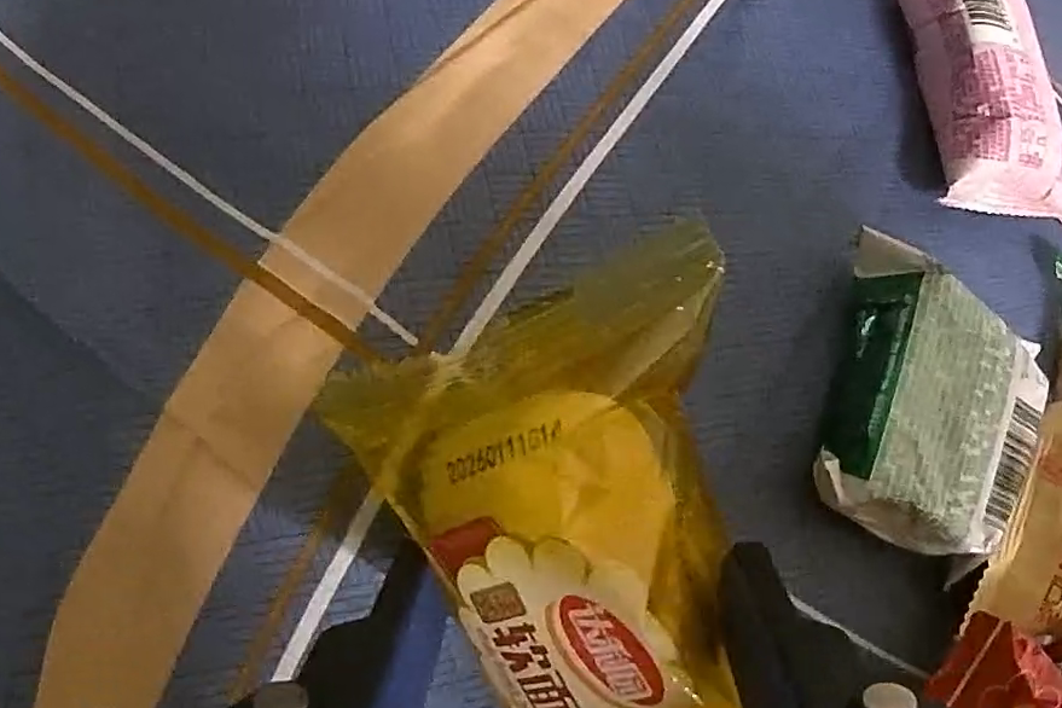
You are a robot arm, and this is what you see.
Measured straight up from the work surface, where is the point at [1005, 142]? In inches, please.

1.0

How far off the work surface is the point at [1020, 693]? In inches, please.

1.7

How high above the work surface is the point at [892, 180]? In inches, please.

0.0

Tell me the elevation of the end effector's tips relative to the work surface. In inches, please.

0.6

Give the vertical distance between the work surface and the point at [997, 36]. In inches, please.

1.3

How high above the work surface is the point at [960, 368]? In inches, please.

1.0

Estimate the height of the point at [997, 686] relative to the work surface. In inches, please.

1.6

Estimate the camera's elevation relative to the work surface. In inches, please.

5.7

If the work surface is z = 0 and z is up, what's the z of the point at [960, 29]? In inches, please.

1.1

